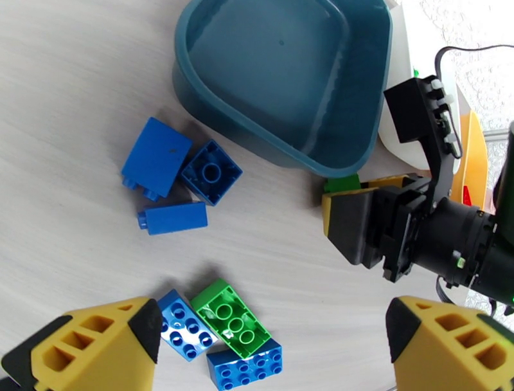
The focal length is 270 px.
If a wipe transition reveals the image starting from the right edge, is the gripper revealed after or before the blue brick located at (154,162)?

before

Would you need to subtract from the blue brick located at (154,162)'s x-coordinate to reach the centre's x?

no

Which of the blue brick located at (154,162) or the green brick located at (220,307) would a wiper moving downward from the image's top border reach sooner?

the blue brick

